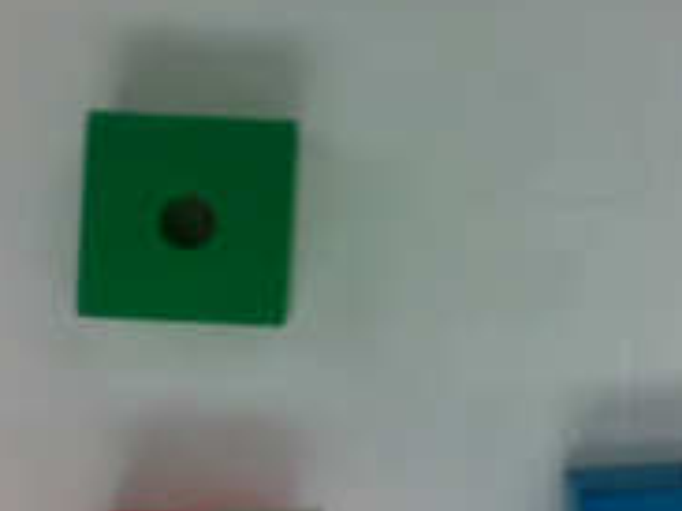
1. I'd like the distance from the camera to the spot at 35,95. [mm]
357 mm.
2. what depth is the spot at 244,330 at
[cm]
36.0 cm.
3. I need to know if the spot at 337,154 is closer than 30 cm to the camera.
No.
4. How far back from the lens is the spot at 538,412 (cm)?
35.9 cm.
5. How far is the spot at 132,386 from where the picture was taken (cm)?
36.1 cm.
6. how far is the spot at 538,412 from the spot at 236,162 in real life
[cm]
12.4 cm.
